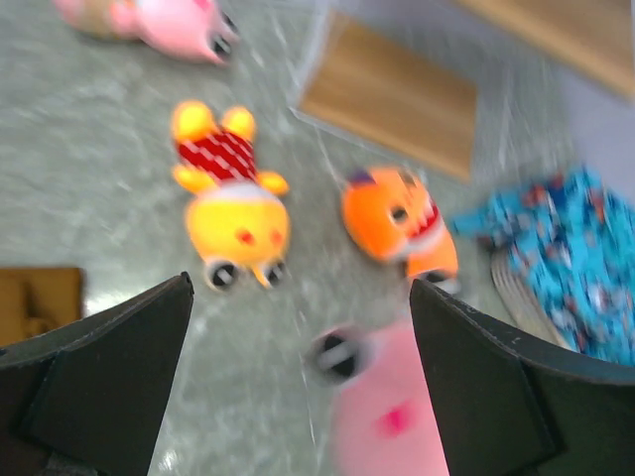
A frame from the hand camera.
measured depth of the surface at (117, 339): 95mm
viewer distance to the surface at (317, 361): 471mm
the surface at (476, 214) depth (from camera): 582mm
